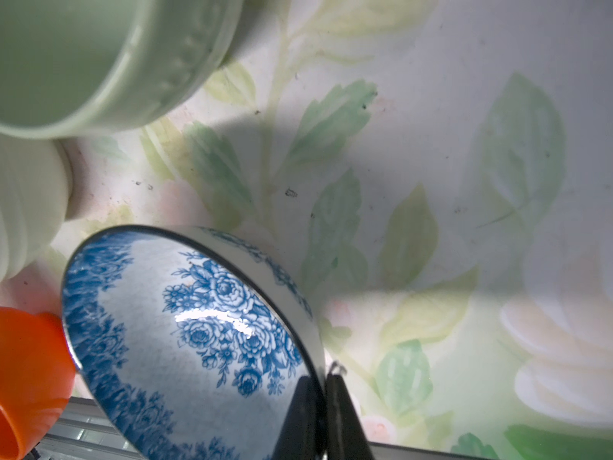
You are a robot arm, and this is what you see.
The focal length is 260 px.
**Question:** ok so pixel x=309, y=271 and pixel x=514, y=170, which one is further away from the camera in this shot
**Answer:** pixel x=309, y=271

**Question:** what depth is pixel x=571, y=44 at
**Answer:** about 8 cm

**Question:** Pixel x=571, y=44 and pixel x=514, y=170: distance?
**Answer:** about 4 cm

